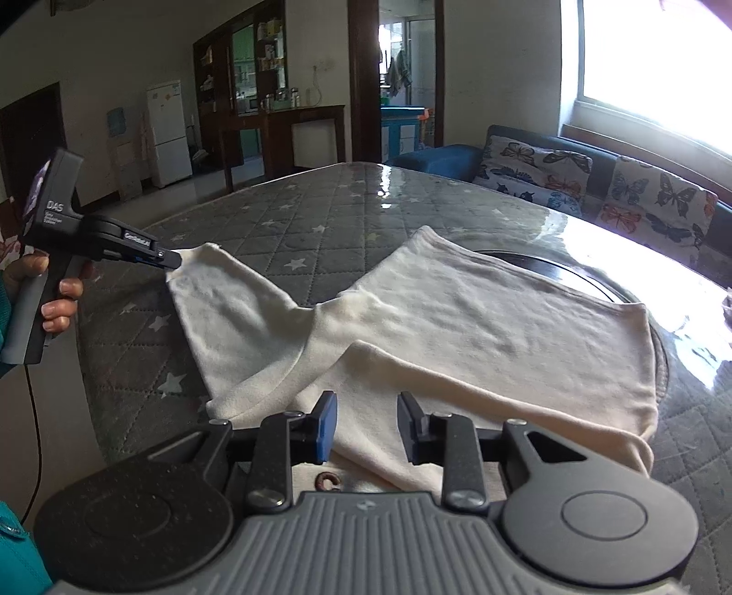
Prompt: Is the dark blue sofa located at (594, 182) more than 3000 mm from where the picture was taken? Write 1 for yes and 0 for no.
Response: 0

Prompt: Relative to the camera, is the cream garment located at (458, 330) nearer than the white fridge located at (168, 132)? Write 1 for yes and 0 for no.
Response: 1

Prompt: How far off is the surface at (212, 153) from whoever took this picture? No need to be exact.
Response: 383 cm

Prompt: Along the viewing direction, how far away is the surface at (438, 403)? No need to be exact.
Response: 20 cm

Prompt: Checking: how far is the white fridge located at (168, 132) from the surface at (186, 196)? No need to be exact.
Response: 119 cm

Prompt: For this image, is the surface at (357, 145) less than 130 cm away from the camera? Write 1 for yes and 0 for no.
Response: 0

